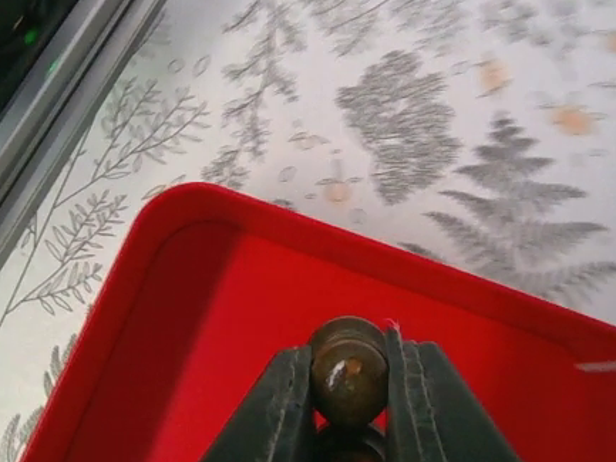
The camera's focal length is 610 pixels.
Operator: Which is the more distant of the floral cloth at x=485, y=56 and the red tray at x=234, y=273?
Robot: floral cloth
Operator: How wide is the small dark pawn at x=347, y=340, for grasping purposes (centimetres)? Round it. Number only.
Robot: 1
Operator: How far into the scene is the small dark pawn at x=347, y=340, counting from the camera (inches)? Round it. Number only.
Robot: 3
